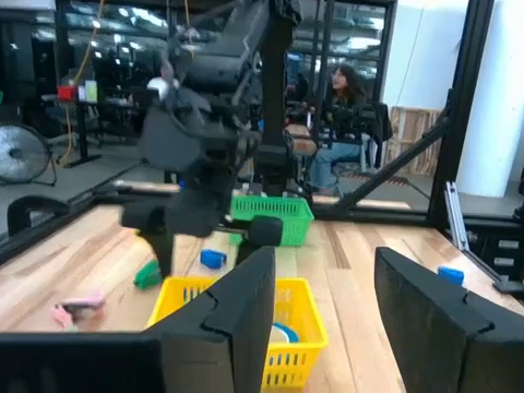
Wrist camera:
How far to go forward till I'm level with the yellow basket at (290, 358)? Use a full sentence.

Depth-wise, along the approach, the yellow basket at (290, 358) lies in front of the fingers by 13.8 centimeters.

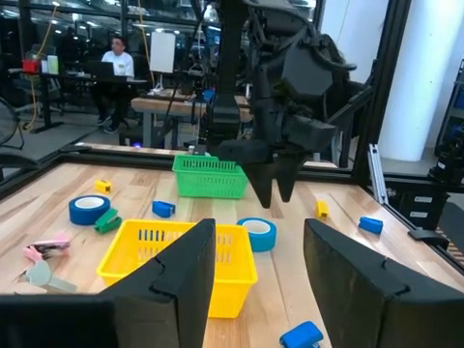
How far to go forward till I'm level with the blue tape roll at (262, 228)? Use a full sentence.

Depth-wise, along the approach, the blue tape roll at (262, 228) lies in front of the fingers by 32.7 centimeters.

